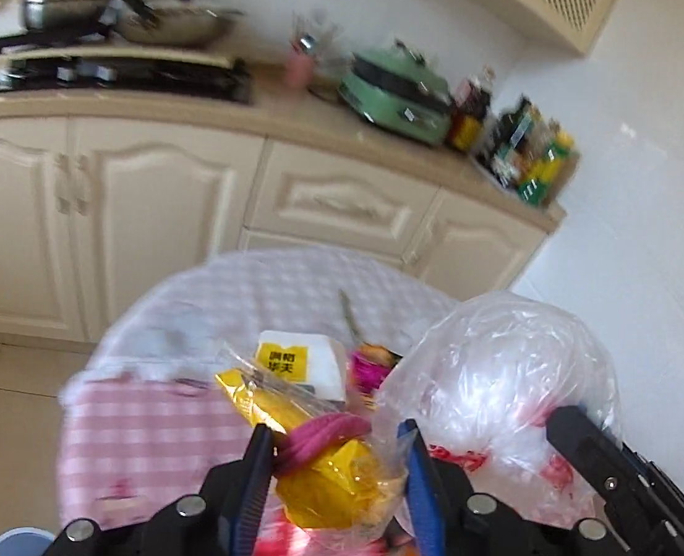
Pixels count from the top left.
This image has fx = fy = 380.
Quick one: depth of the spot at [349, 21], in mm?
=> 1016 mm
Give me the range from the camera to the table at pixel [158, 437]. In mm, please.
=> 246 mm
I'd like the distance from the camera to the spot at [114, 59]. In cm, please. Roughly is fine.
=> 62 cm
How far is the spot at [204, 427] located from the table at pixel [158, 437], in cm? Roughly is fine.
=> 4 cm
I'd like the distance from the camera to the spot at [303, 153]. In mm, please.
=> 735 mm
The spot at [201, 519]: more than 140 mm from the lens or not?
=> no
